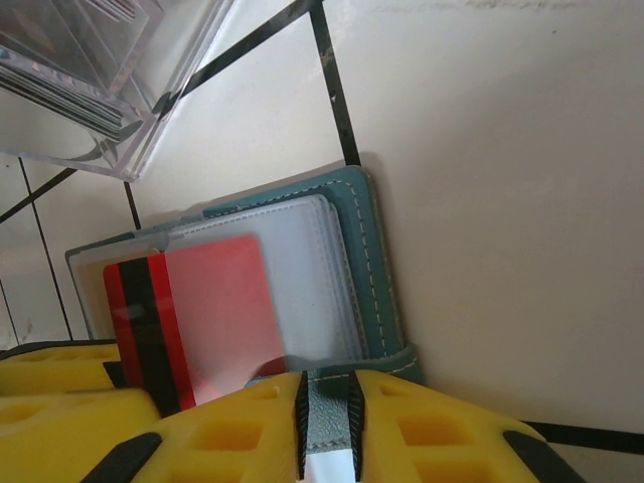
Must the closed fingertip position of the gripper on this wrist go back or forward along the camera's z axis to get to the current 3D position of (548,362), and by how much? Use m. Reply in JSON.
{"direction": "back", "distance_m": 0.019}

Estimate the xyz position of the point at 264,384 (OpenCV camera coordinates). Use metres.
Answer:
(-0.012, 0.029, 0.083)

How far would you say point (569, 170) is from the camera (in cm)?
6.7

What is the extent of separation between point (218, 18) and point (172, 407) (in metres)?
0.114

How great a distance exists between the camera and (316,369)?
98 millimetres

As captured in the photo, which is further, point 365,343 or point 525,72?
point 365,343

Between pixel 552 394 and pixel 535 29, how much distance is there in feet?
0.216

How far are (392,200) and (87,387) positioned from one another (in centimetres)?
11.4

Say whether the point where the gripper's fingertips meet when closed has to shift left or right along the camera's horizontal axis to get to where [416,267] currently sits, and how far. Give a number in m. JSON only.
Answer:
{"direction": "right", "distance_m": 0.019}

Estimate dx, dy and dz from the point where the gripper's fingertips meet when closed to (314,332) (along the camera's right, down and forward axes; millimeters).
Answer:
(-4, -13, 5)

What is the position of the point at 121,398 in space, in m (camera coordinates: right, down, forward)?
(-0.051, 0.039, 0.100)

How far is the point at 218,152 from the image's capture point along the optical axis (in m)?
0.118

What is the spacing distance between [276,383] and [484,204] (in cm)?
5.5

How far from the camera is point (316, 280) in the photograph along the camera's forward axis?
0.312 ft

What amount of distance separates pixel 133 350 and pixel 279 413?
0.076 meters

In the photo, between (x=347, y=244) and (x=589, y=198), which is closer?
(x=589, y=198)

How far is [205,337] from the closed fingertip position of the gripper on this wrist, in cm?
4.2

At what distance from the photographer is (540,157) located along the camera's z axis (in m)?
0.069

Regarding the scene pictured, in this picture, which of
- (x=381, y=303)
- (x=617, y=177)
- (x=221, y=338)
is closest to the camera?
(x=617, y=177)

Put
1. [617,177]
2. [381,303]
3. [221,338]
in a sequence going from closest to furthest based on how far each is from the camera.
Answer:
1. [617,177]
2. [381,303]
3. [221,338]

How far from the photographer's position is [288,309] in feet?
0.329

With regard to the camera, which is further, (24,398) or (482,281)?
(24,398)

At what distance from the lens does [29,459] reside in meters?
0.084

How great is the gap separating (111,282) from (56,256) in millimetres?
108

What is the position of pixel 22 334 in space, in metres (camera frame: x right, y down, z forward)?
(-0.204, 0.061, 0.269)

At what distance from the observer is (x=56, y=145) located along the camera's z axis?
18.1 centimetres

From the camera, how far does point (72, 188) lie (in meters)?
0.180
